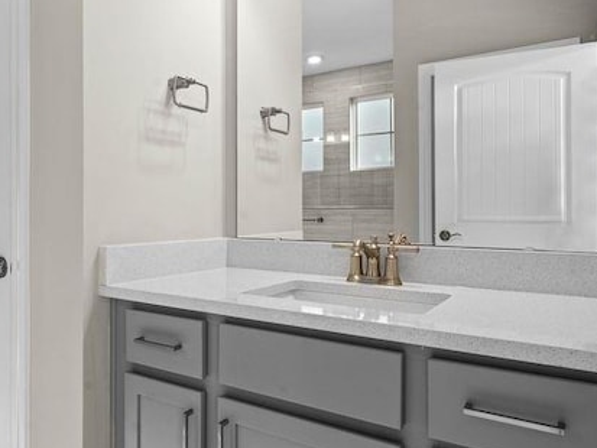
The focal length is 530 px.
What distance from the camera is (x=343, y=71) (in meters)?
1.77

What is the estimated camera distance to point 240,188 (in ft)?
6.36

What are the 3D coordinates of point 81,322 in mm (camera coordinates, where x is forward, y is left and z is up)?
(1394, 597, -273)

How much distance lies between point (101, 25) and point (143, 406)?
1.06 meters

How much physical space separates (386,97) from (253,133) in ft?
1.66

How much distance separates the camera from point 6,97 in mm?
1555

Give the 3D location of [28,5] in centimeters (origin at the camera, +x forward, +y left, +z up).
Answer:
(149, 80, 65)

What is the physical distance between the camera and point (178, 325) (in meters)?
1.32

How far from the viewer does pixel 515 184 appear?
1.53 m

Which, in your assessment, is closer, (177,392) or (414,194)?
(177,392)

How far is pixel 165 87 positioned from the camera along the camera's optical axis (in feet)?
5.44

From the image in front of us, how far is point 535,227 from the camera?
149 centimetres

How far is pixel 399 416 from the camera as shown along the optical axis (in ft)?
3.42

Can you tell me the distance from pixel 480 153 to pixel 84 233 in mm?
1138

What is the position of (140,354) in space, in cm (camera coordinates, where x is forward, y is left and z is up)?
(139, 43, -36)

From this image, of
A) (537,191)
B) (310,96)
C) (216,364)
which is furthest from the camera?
(310,96)

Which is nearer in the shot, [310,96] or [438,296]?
[438,296]

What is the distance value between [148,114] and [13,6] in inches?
20.4

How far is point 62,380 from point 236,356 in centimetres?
58

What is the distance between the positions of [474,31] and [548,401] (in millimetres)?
1085

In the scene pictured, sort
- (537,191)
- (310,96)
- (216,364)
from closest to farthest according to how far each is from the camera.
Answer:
(216,364) < (537,191) < (310,96)

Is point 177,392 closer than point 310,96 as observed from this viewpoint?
Yes

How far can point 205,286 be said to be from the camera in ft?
4.79
